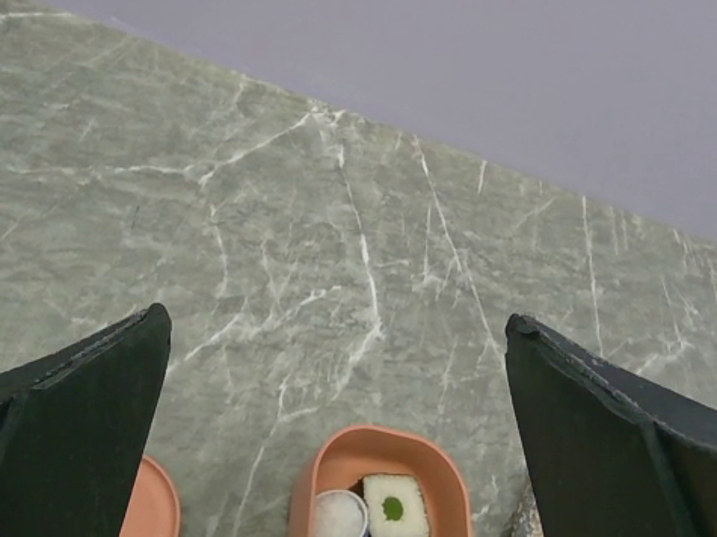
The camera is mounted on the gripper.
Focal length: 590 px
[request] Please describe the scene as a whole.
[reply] Two dark gripper fingers are spread apart above a grey-green, marble-patterned surface with white veins. Near the bottom edge there is an orange container holding a white square piece with a green spot and a round whitish item, with part of another orange object to the left. A plain purplish-grey area lies beyond the edge of the surface.
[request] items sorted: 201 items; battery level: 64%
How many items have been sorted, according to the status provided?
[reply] A total of 201 items have been sorted.
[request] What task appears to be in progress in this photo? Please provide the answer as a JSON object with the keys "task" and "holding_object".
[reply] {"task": "possibly picking up or placing small items on a tabletop; the exact task is unclear", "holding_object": false}
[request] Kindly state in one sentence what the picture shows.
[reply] The picture shows an open dark gripper over a marble-patterned surface, with an orange container of small items partly visible at the bottom.
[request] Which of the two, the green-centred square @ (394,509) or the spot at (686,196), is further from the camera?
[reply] the spot at (686,196)
